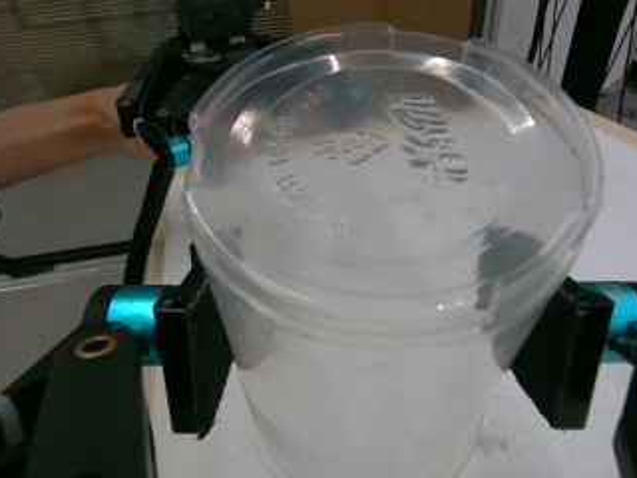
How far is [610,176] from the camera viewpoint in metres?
0.418

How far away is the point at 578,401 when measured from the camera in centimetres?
8.4

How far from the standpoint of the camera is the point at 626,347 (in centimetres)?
7.7

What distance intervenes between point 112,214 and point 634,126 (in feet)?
7.778

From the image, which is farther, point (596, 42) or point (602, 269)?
point (596, 42)

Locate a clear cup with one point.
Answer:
[383,247]

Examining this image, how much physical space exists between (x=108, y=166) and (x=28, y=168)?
5.898ft

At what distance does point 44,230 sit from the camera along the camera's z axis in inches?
61.87

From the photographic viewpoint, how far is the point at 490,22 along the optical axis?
6.140 ft

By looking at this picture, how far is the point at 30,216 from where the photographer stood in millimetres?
1663

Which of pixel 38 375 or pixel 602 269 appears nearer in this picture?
pixel 38 375

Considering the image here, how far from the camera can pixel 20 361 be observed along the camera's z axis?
109.8cm

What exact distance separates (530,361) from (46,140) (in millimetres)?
372

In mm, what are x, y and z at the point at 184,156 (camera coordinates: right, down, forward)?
(-67, -42, 216)

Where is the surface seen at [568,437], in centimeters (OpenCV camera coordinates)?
(12.8, 10.1, 22.0)

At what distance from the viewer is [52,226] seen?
62.71 inches

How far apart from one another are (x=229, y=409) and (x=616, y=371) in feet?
0.734

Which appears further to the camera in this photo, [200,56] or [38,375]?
[200,56]
